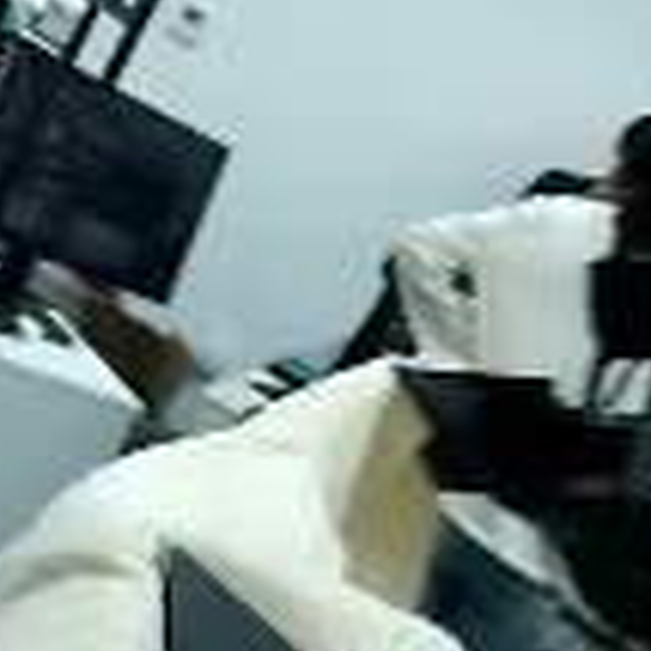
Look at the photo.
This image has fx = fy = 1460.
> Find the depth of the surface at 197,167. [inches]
about 104.8 inches
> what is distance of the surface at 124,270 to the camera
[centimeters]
about 264.3 centimeters
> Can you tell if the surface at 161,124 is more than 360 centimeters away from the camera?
no
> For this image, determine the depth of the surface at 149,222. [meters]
about 2.643 meters
